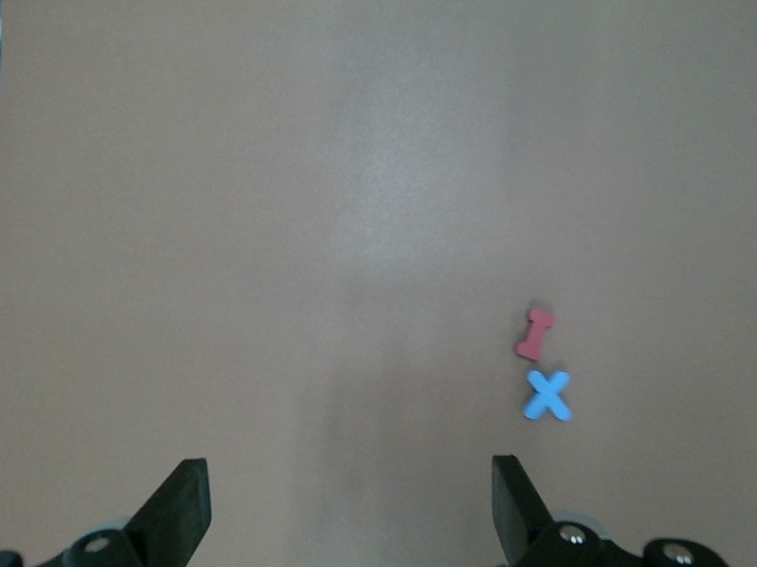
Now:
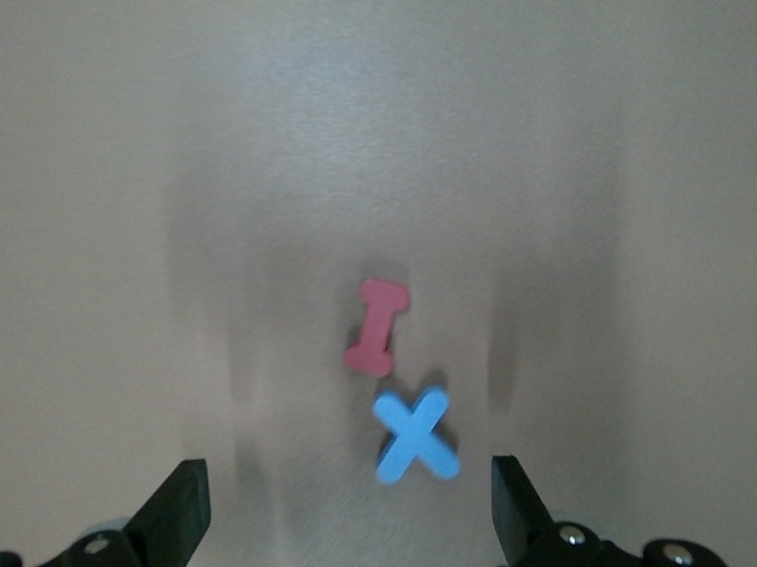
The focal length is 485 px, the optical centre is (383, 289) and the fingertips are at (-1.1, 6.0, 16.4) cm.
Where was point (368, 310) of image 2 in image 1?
[532, 324]
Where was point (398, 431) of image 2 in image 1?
[540, 391]
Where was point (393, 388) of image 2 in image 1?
[539, 368]
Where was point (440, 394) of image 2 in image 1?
[566, 373]
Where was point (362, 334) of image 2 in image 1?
[527, 336]
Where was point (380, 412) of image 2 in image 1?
[531, 379]
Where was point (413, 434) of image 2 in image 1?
[547, 393]
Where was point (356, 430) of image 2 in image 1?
[514, 388]
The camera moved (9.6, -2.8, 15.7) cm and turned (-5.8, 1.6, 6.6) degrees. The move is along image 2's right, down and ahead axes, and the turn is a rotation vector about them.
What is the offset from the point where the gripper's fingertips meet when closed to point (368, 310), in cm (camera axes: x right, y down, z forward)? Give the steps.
Same point in image 1: (532, 324)
Lens distortion: small
With the camera's turn undone = (532, 324) rotated by (5.8, -1.6, -6.6) degrees = (517, 258)
Shift in x = 517 - 368 = 149 px
Pixels from centre = 517 - 383 = 134 px
Depth = (focal length · move right - pixels from centre · move ahead) / shift = (485 · 9.6 - 134 · 15.7) / 149 = (4656 - 2103.8) / 149 = 2552.2 / 149 = 17.1 cm
Right of the camera = (x - centre x) · depth / focal length = (368 - 383) · 17.1 / 485 = -0.5 cm
Down from the camera = (y - centre y) · depth / focal length = (310 - 289) · 17.1 / 485 = 0.7 cm
Offset = (right, down, depth) - fingertips = (-0.5, 0.7, 17.1) - (-1.1, 6.0, 16.4) = (0.6, -5.3, 0.7) cm
Between the fingers? no
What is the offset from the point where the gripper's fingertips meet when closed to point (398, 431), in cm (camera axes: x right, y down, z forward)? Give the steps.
Same point in image 1: (540, 391)
Lens distortion: small
With the camera's turn undone = (540, 391) rotated by (5.8, -1.6, -6.6) degrees = (531, 323)
Shift in x = 531 - 398 = 133 px
Pixels from centre = 531 - 383 = 148 px
Depth = (focal length · move right - pixels from centre · move ahead) / shift = (485 · 9.6 - 148 · 15.7) / 133 = (4656 - 2323.6) / 133 = 2332.4 / 133 = 17.5 cm
Right of the camera = (x - centre x) · depth / focal length = (398 - 383) · 17.5 / 485 = 0.5 cm
Down from the camera = (y - centre y) · depth / focal length = (431 - 289) · 17.5 / 485 = 5.1 cm
Offset = (right, down, depth) - fingertips = (0.5, 5.1, 17.5) - (-1.1, 6.0, 16.4) = (1.6, -0.9, 1.1) cm
Between the fingers? maybe
